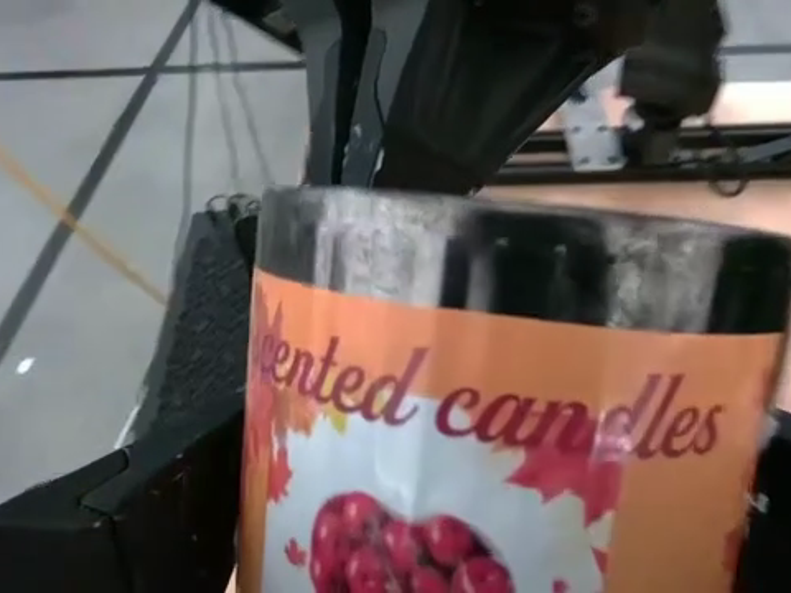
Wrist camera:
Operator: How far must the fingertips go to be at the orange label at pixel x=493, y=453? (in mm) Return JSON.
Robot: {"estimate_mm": 52}
